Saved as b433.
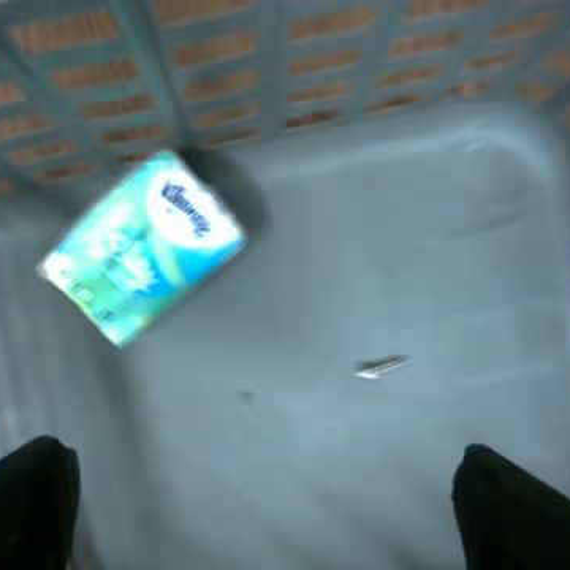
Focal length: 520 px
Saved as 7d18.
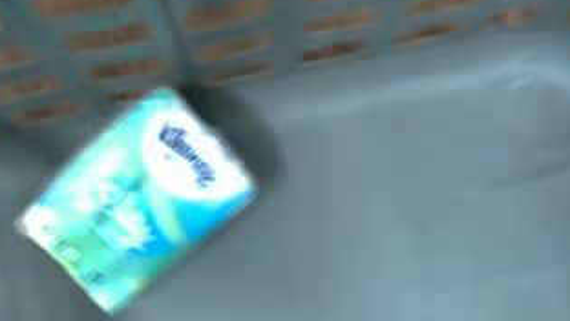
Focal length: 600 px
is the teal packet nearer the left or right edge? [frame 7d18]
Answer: Left
